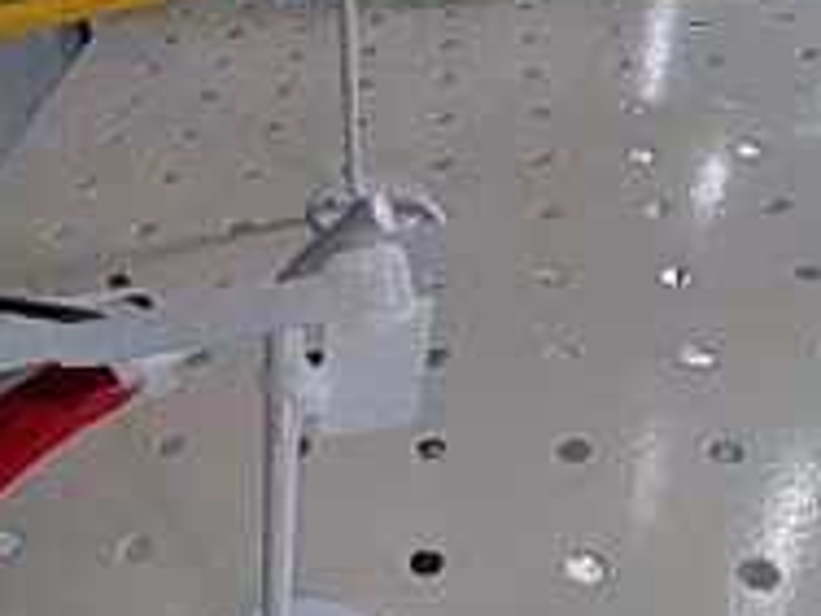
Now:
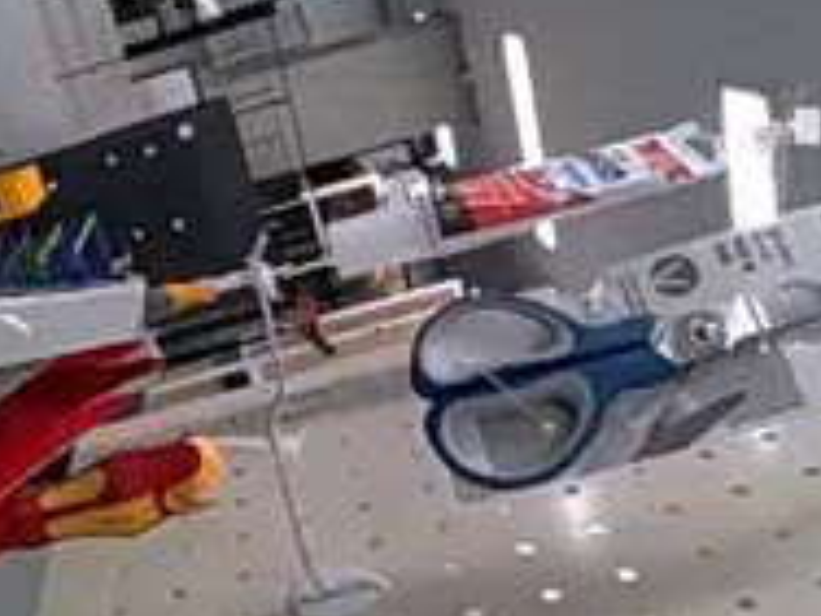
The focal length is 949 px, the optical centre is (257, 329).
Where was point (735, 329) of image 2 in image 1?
out of view
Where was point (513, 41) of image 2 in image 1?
out of view
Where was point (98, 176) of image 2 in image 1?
out of view
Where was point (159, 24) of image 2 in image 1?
out of view
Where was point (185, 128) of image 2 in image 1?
out of view
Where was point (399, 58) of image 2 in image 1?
out of view
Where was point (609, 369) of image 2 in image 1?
out of view
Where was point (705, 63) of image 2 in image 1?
out of view
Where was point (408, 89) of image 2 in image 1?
out of view
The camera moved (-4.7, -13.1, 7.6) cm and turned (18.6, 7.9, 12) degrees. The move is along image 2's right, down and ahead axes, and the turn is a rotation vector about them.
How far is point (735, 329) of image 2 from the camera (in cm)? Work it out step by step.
Match in image 1: out of view, so can't triangulate
Depth: about 32.2 cm
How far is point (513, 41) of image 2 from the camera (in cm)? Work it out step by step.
Match in image 1: out of view, so can't triangulate
Depth: about 454.4 cm
